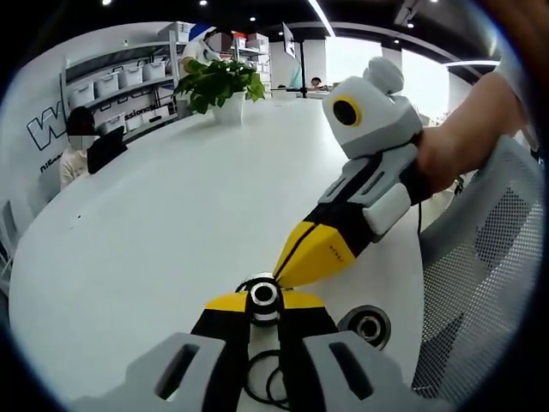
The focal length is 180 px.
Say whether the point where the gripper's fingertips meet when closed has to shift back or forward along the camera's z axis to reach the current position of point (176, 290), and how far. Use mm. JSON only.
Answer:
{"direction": "forward", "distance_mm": 28}

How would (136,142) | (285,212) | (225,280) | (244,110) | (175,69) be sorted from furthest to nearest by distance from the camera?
(175,69) > (244,110) > (136,142) > (285,212) > (225,280)

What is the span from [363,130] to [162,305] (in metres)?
0.23

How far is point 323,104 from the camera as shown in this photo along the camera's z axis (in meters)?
0.14

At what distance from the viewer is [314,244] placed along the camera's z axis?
102mm

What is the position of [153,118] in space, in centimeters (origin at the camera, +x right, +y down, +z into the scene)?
(-157.4, -120.7, 179.2)

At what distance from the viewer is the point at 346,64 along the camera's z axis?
3.27m

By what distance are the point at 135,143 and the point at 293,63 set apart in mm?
4656

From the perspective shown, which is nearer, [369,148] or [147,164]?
[369,148]

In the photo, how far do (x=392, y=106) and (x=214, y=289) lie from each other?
206mm

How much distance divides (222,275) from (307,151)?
312mm

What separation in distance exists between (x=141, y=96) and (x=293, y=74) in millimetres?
2123

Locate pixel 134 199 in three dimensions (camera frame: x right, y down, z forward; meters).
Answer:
(-0.262, -0.019, 0.272)

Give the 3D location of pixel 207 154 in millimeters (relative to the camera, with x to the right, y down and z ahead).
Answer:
(-156, -133, 402)

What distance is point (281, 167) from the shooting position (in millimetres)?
318

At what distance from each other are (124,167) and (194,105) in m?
0.36

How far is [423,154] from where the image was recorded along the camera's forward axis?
0.314ft

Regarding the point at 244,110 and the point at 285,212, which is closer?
the point at 285,212

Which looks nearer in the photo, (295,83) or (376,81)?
(376,81)

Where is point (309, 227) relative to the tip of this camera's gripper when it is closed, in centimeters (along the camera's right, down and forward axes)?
(2.2, -4.6, 0.6)

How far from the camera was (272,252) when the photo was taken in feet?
0.58

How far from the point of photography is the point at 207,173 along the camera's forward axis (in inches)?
12.54

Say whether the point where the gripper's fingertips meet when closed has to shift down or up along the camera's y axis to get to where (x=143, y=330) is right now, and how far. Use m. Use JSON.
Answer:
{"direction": "down", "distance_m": 0.051}

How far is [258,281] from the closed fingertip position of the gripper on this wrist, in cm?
2.1

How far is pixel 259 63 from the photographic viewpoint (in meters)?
3.07

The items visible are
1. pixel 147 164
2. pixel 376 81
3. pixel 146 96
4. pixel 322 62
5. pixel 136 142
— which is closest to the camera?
pixel 376 81

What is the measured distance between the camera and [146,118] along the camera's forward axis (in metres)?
1.72
